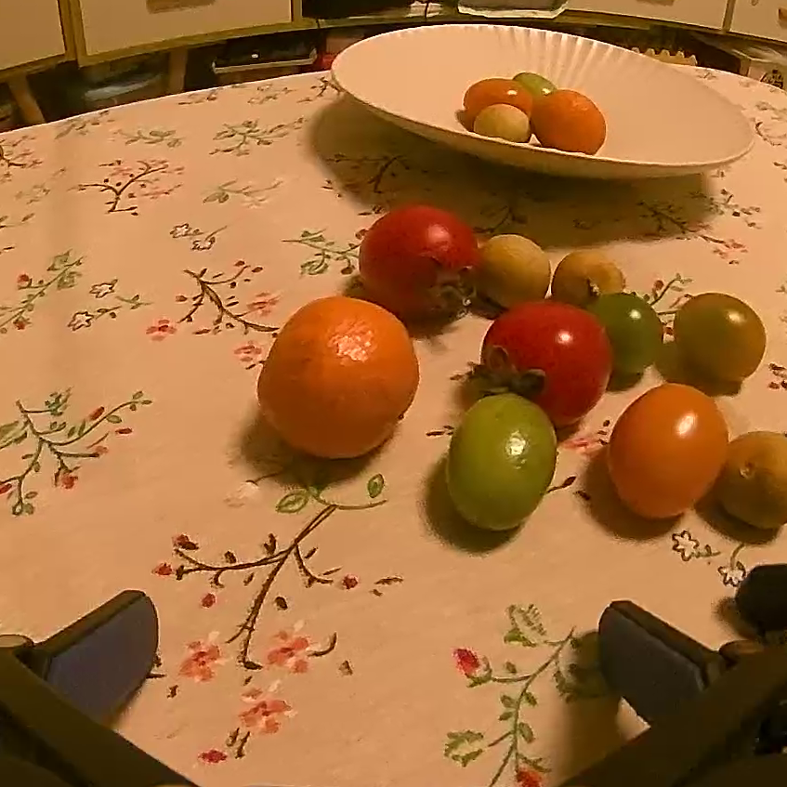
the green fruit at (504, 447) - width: 0.03 m
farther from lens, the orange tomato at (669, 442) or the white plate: the white plate
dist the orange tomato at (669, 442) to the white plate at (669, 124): 0.25 m
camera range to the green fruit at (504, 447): 0.16 m
